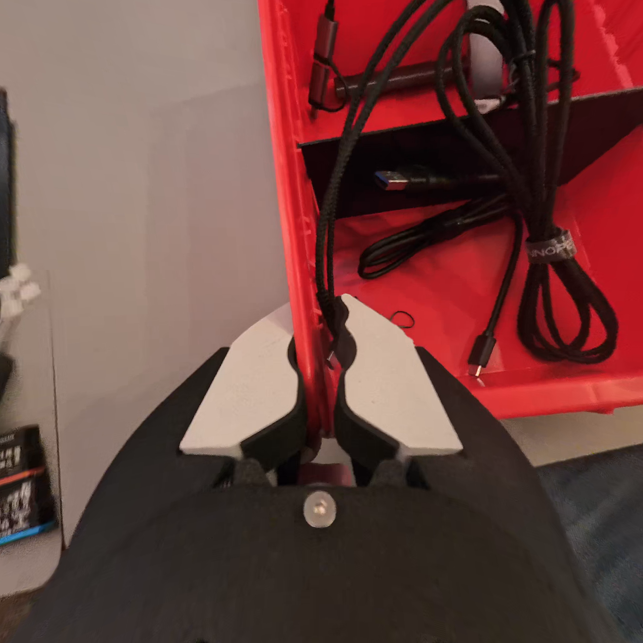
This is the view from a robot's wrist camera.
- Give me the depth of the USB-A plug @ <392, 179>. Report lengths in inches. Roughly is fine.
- It's about 6 inches away.
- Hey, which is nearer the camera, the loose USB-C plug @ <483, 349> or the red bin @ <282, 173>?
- The red bin is in front.
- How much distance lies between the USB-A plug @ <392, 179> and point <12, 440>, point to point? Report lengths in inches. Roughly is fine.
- Looks like 13 inches.
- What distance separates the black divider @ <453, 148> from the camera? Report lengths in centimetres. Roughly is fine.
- Close to 15 centimetres.
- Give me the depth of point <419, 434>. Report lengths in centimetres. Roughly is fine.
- It's roughly 7 centimetres from the lens.
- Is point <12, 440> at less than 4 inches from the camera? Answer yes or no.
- no
